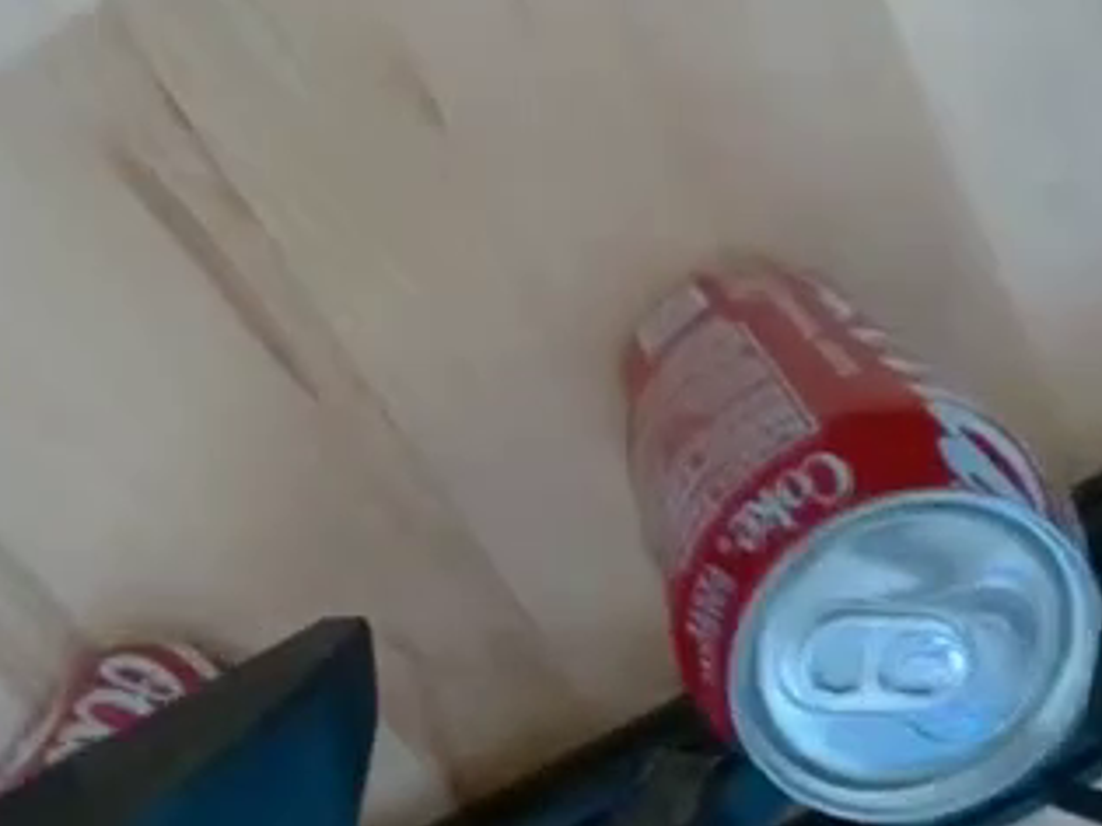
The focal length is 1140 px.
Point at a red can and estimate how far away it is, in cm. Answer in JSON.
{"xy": [858, 523], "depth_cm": 15.4}
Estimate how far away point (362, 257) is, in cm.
24.9
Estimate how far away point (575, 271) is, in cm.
25.6
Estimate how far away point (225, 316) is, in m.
0.250
